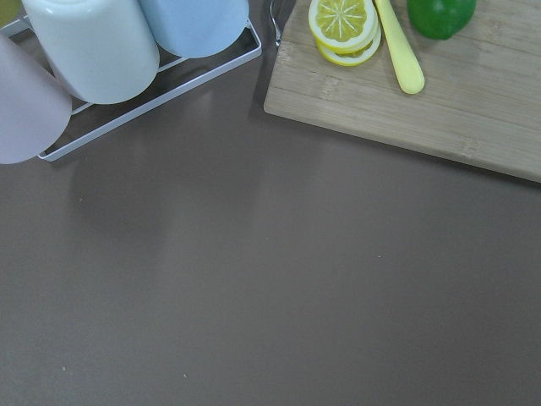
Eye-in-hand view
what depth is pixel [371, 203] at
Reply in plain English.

In this image, the depth of pixel [371, 203] is roughly 362 mm.

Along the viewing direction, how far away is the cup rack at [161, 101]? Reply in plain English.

In this image, the depth of the cup rack at [161, 101] is roughly 368 mm.

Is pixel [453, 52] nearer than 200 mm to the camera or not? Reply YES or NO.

NO

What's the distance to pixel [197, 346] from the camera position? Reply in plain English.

The range from the camera to pixel [197, 346] is 356 mm.

